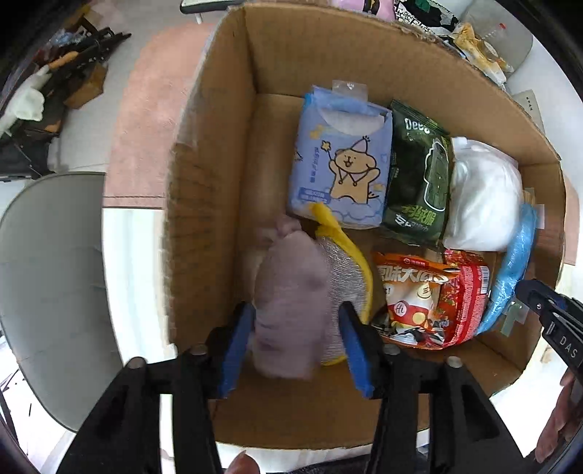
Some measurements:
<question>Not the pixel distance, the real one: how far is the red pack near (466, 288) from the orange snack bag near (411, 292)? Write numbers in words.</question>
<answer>Seven centimetres.</answer>
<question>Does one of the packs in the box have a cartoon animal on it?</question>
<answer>Yes, one of the packs shows a cartoon animal.</answer>
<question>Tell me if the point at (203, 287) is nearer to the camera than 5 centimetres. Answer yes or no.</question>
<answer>No.</answer>
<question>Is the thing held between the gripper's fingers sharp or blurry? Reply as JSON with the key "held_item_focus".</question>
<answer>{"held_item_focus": "blurry"}</answer>
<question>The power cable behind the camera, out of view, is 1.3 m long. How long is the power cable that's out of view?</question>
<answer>1.3 m</answer>
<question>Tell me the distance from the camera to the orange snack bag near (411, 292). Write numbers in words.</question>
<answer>Fifteen centimetres.</answer>
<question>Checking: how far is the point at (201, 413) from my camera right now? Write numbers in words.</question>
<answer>Five centimetres.</answer>
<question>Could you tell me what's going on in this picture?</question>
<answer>A black gripper is reaching over an open cardboard box and holding a blurry, pinkish-purple item. Inside the box are several small packages, including a purple one with a cartoon animal, a dark green one, a white one, some red and orange ones and a blue one. Around the box are a light surface, a rounded grey object and some clutter.</answer>
